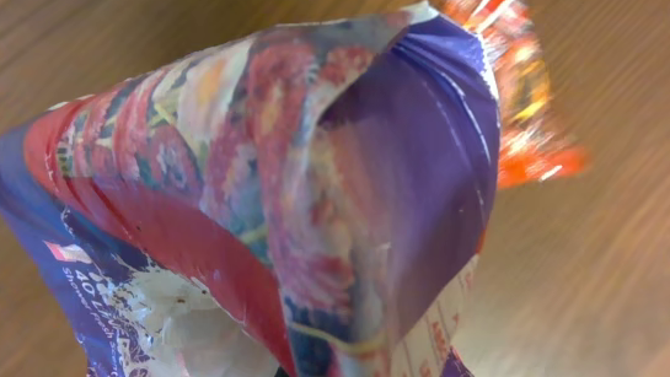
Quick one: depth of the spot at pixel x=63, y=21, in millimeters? approx. 230 mm
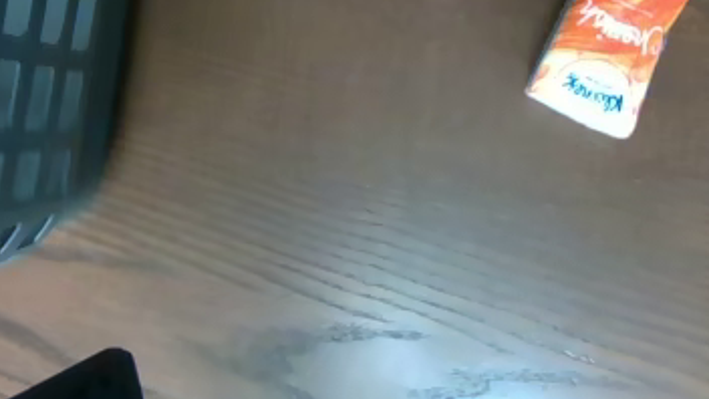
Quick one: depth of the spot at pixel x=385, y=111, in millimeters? approx. 330 mm
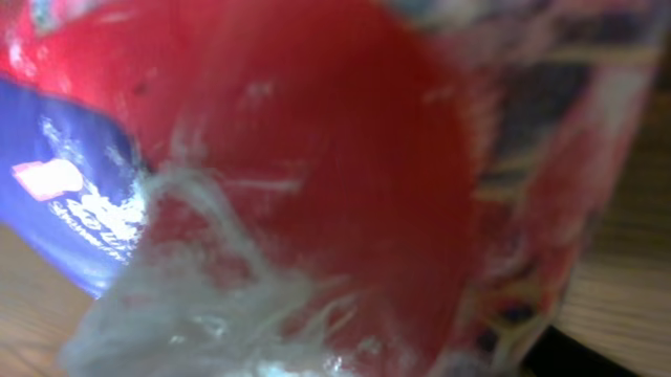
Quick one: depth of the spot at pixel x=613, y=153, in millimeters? approx. 79 mm
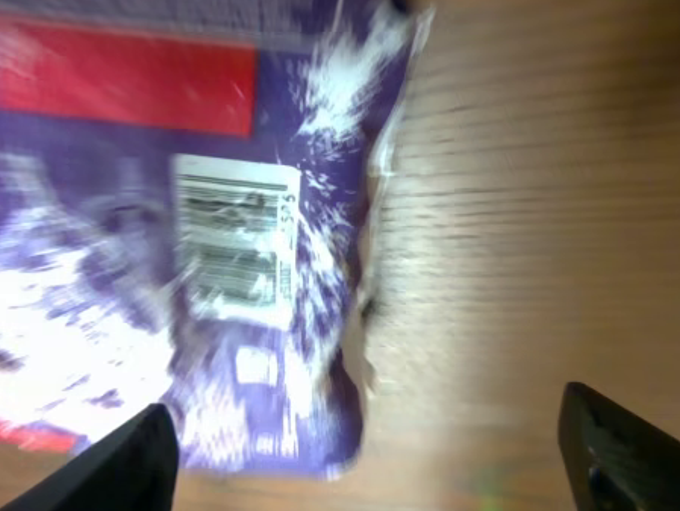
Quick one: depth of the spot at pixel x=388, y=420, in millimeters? approx. 211 mm
